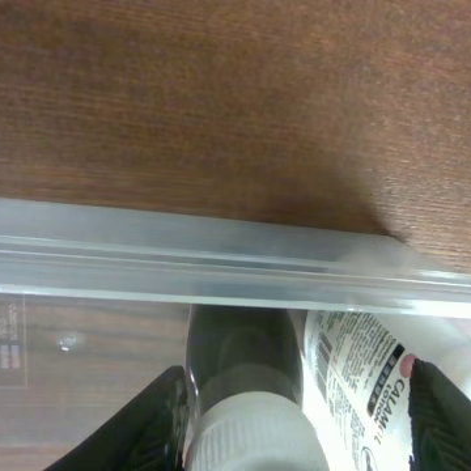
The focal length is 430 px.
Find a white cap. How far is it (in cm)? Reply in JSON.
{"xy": [255, 432], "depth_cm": 8.4}
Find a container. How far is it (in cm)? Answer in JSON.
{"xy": [17, 262], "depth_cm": 8.0}
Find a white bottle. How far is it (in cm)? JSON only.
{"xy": [363, 347], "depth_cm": 13.5}
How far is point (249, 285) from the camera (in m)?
0.087
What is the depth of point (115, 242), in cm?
16.9
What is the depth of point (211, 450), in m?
0.080
